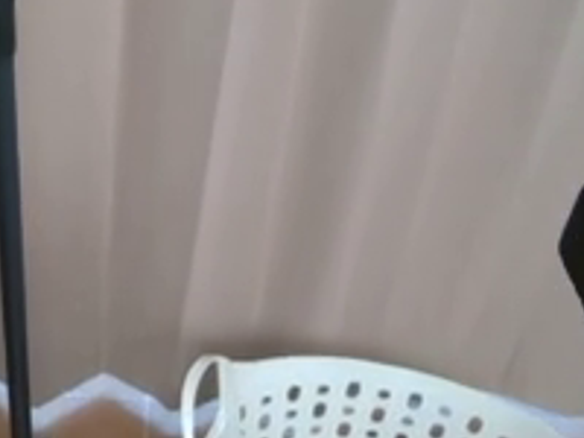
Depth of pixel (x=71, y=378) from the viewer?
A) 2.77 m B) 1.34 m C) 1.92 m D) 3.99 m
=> B) 1.34 m
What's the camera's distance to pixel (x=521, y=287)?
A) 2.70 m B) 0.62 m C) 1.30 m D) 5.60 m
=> C) 1.30 m
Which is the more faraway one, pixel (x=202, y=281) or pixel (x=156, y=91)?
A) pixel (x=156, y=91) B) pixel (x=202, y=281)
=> B) pixel (x=202, y=281)
